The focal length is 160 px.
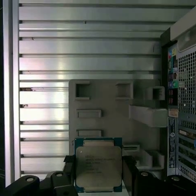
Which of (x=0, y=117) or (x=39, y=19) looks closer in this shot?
(x=39, y=19)

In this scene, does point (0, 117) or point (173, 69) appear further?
point (0, 117)

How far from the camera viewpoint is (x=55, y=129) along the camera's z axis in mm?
377

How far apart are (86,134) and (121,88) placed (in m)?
0.134

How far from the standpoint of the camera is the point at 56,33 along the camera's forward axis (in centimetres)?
37.6

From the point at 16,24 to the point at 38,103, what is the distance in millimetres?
193

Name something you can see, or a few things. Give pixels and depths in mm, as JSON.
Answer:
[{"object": "flat grey plastic parts tray", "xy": [101, 102], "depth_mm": 379}, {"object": "ribbed silver aluminium tabletop", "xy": [44, 45], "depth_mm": 374}]

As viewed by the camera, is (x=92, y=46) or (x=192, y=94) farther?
(x=92, y=46)

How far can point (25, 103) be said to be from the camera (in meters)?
0.371

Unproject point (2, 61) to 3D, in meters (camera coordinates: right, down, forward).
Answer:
(-0.695, -0.269, 1.135)

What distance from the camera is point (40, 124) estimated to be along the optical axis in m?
0.374

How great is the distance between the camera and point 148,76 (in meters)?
0.394

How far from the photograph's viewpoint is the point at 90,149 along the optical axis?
14.3cm

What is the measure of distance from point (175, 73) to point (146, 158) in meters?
0.198

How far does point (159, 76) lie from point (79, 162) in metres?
0.323

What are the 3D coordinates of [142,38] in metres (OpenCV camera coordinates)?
(0.107, -0.144, 0.394)

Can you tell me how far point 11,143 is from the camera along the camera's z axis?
0.368m

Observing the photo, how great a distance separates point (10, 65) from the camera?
367 mm
